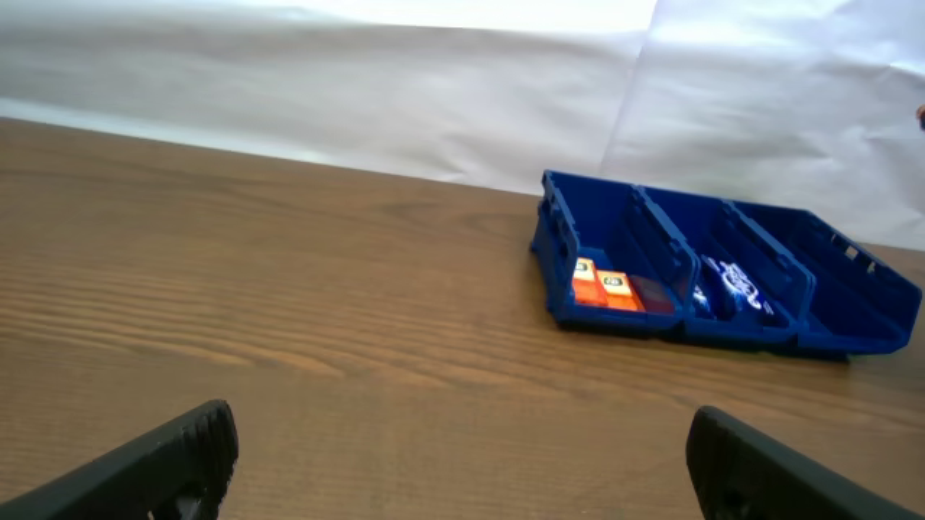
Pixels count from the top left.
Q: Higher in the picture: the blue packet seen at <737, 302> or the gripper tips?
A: The blue packet seen at <737, 302>
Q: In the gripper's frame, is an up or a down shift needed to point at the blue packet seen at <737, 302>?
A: Down
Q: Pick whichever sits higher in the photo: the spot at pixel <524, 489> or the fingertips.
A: The fingertips
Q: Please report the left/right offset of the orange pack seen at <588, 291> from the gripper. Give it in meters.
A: Right by 0.096 m
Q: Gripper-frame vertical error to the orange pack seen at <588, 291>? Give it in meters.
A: Down by 0.122 m
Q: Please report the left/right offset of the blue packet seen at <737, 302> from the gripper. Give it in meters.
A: Right by 0.217 m
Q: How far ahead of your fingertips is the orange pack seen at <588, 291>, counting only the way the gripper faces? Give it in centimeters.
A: Around 27.4 cm
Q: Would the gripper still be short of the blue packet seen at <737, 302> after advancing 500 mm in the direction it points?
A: No
